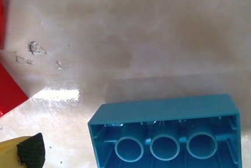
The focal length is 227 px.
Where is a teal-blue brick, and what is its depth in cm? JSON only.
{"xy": [166, 144], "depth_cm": 10.4}
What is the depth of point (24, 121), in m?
0.129
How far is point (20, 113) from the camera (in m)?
0.128
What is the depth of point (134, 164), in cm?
11.1
